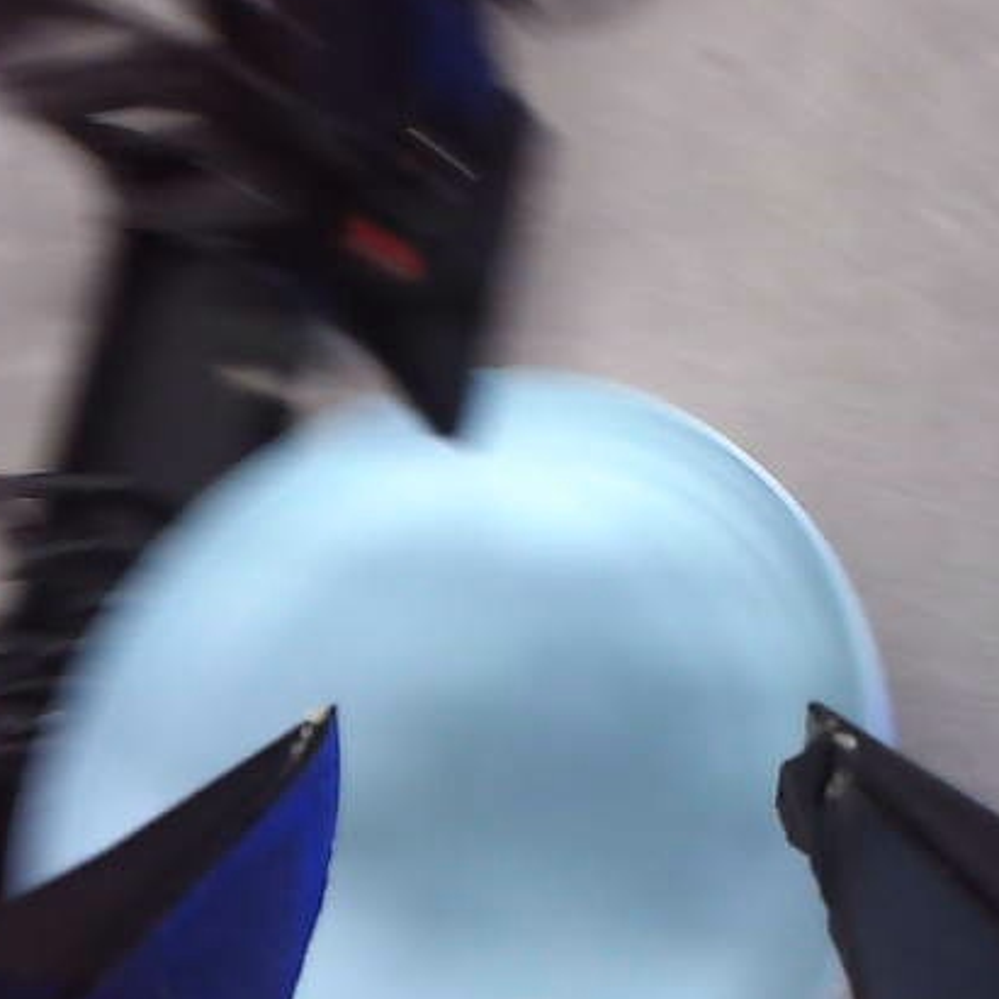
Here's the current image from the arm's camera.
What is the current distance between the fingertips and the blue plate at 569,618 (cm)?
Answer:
Around 14.6cm to the blue plate at 569,618.
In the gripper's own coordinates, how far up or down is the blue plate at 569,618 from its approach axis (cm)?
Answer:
Go 4.9cm down.
